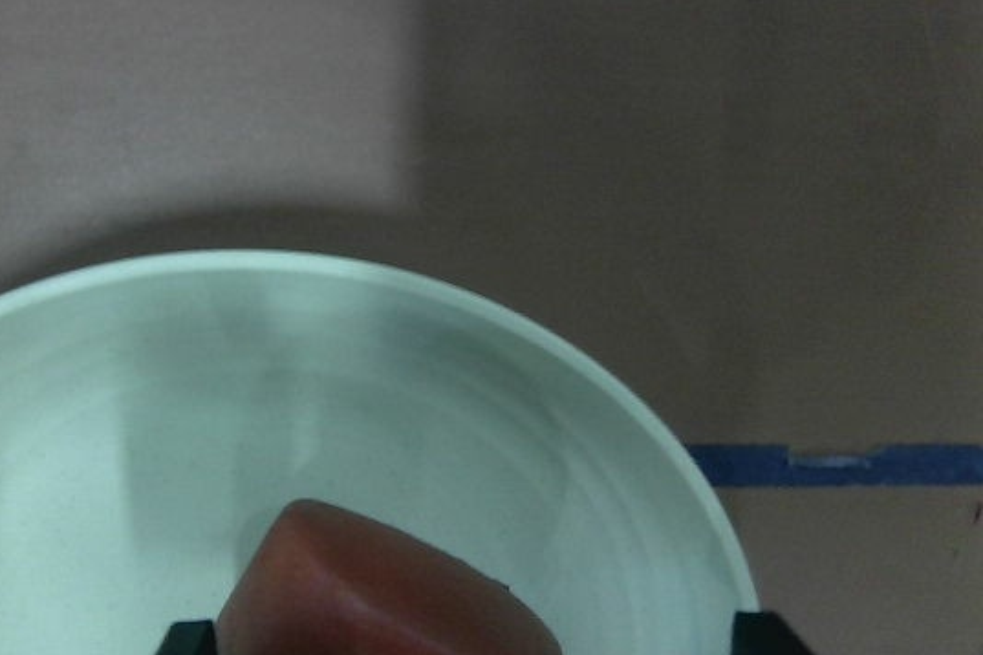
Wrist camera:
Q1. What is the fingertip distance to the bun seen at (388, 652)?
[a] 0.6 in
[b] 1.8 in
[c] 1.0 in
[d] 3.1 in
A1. c

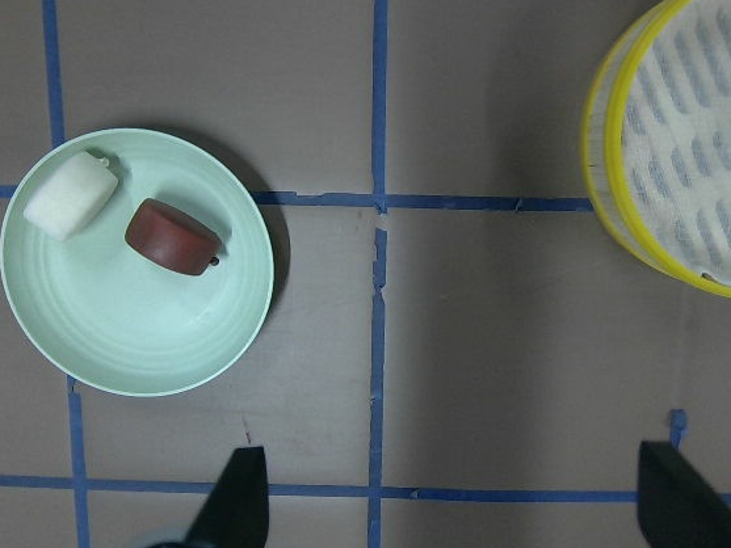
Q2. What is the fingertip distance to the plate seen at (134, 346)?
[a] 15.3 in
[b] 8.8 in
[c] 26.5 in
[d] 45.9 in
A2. a

